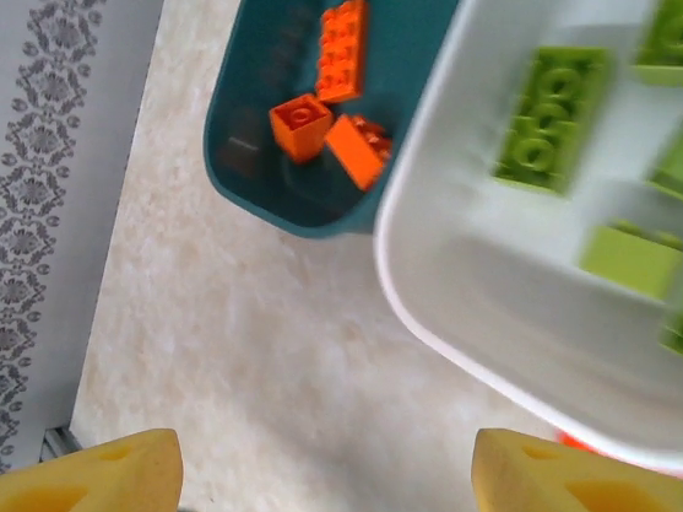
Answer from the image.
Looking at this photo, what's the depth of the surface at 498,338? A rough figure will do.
225 mm
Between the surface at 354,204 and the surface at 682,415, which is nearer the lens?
the surface at 682,415
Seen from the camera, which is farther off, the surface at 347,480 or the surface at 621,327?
the surface at 347,480
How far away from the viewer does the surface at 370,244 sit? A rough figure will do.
307 mm
